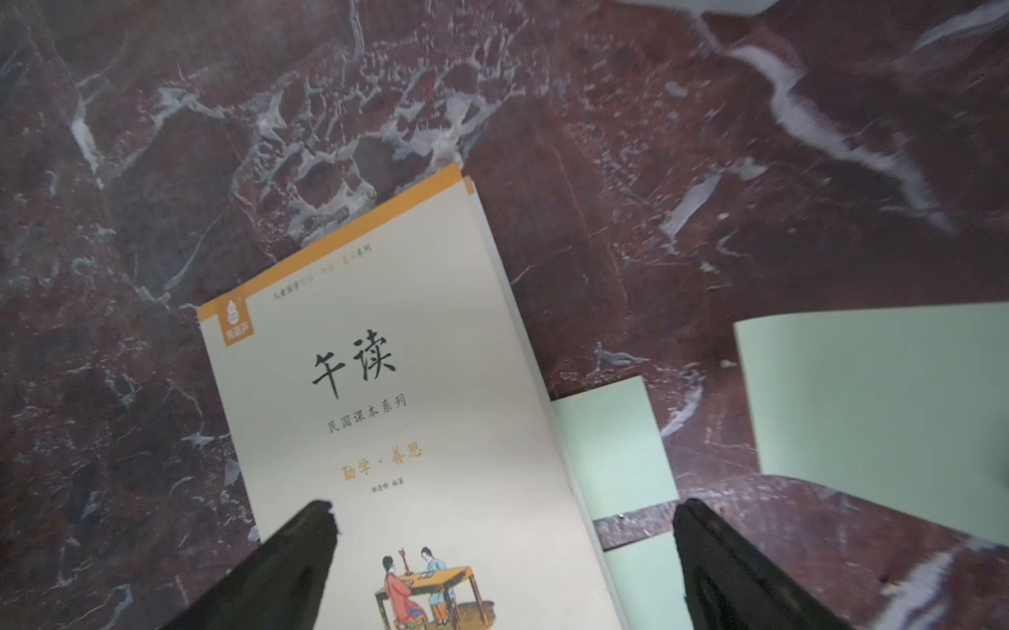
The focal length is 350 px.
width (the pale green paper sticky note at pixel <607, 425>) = 4 centimeters
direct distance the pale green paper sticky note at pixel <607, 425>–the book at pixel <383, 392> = 11 centimeters
